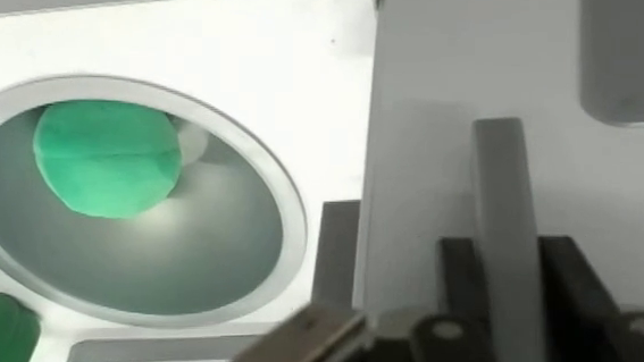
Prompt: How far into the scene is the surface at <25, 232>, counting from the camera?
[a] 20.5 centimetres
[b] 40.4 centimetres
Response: [b] 40.4 centimetres

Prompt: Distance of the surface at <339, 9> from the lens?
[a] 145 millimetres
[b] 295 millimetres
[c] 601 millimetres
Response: [b] 295 millimetres

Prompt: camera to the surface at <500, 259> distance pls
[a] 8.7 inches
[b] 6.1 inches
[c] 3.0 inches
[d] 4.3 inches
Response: [b] 6.1 inches

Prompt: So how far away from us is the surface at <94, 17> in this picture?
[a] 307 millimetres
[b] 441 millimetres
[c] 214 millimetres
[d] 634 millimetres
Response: [a] 307 millimetres

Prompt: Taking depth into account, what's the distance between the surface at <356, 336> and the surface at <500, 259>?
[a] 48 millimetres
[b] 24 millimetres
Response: [a] 48 millimetres

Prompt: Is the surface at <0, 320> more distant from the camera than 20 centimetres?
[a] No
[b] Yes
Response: [b] Yes

